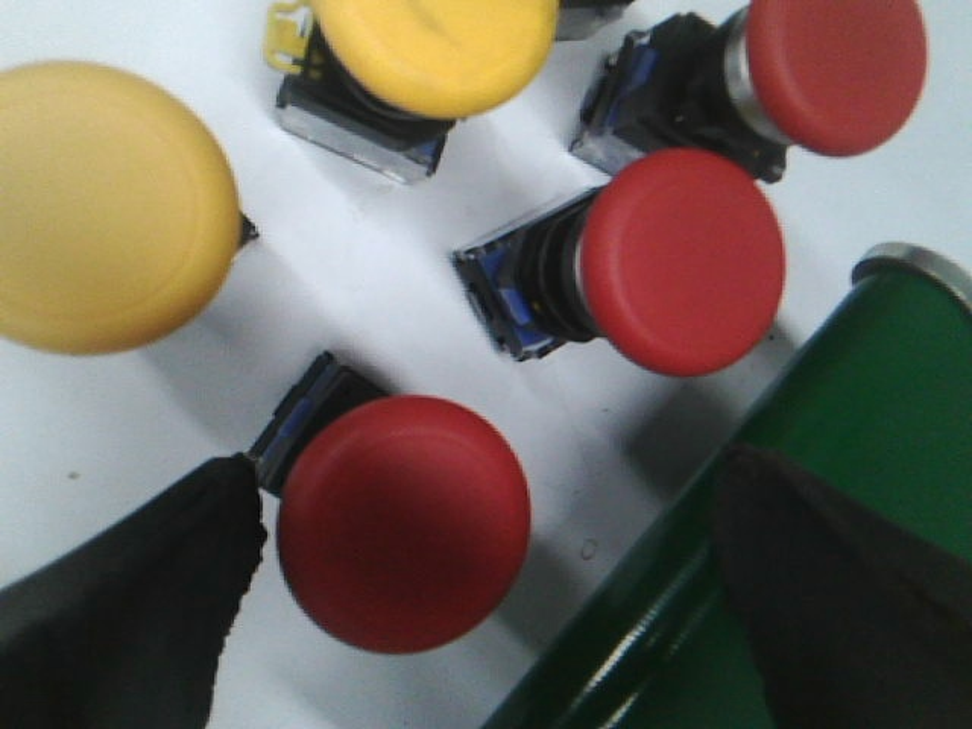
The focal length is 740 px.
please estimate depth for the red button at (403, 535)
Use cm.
Approximately 10.8 cm.
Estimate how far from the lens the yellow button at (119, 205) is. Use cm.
9.6 cm, roughly.
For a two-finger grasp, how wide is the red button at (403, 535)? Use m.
Close to 0.037 m.
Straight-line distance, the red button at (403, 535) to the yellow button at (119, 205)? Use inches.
About 2.3 in, straight-line.
